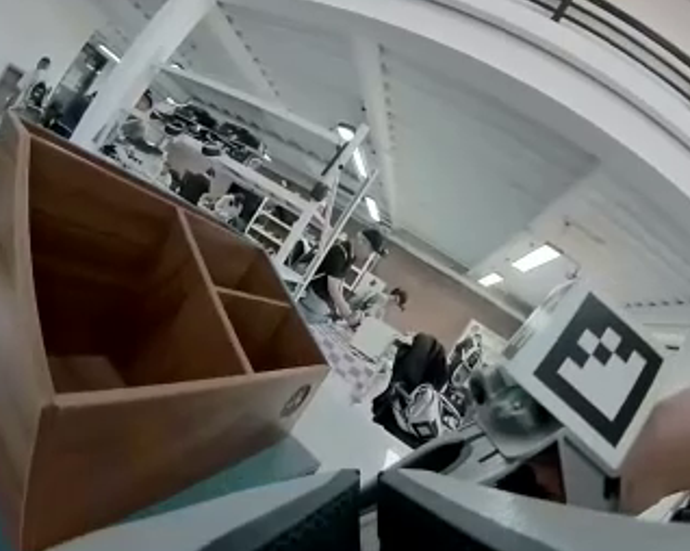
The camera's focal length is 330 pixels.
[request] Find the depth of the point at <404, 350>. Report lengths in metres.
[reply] Roughly 2.71m.
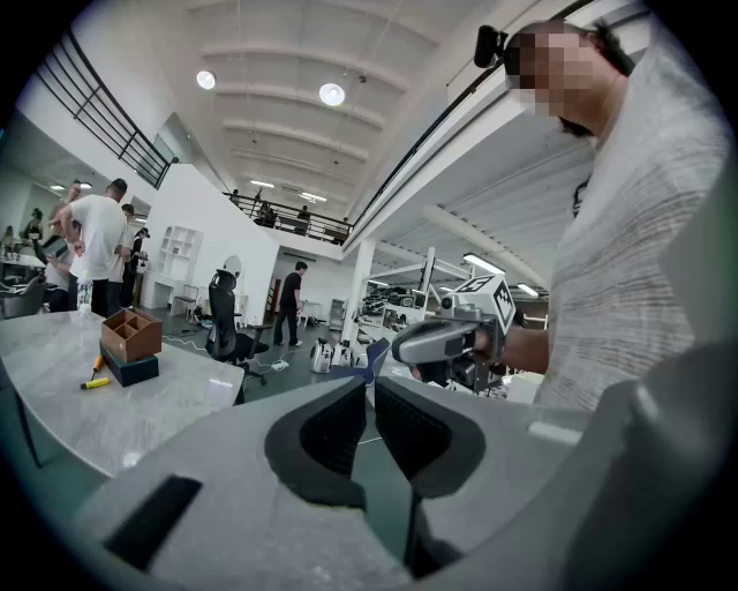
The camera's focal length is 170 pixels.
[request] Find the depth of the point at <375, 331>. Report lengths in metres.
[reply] Roughly 2.58m.
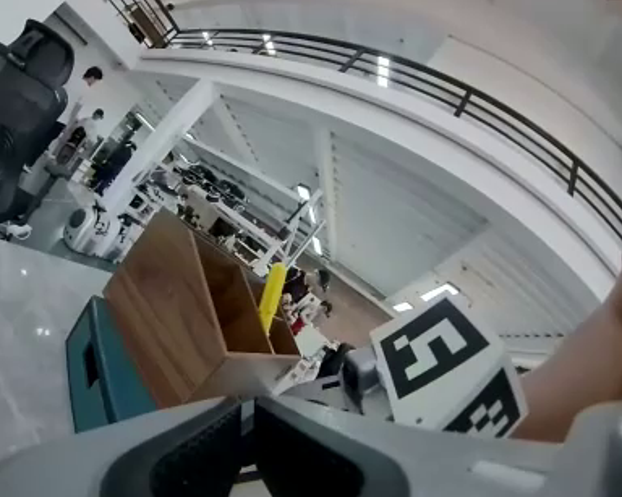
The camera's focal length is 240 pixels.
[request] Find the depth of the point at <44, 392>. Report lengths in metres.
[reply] Roughly 0.10m.
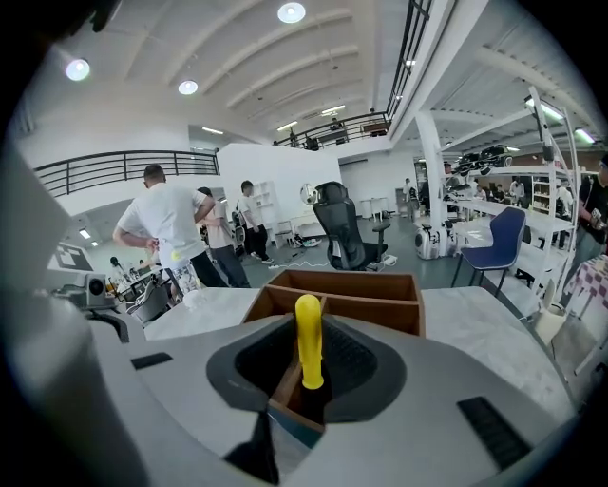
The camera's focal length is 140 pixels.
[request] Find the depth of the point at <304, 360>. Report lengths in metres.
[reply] Roughly 0.11m.
